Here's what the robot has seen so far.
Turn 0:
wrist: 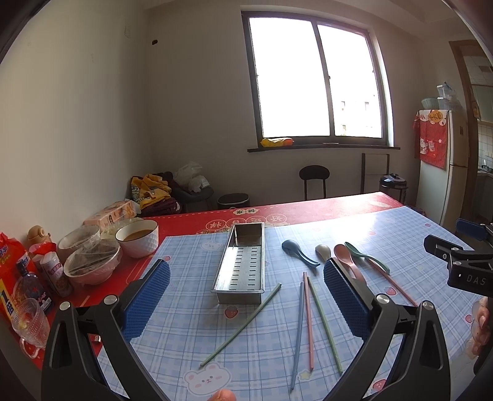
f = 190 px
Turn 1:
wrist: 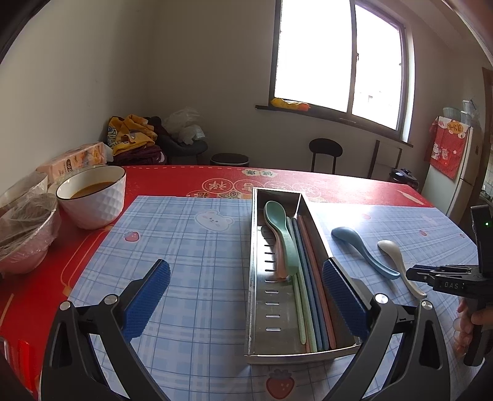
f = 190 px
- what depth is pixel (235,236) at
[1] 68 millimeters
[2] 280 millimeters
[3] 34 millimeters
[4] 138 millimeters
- [2] 280 millimeters
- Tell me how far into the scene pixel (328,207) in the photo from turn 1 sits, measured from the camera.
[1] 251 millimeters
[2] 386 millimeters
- [2] 386 millimeters
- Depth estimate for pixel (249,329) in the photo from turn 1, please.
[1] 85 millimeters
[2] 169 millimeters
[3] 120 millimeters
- [3] 120 millimeters
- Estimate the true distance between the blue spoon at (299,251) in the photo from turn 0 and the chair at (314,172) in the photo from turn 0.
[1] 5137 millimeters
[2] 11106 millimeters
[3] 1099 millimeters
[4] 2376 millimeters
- [3] 1099 millimeters
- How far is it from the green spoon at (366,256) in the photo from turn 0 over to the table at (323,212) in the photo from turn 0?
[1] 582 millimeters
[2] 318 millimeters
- [2] 318 millimeters
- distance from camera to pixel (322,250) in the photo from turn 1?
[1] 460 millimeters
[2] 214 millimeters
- [2] 214 millimeters
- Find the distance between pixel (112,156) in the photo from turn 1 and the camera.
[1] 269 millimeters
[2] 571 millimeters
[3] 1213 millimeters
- [2] 571 millimeters
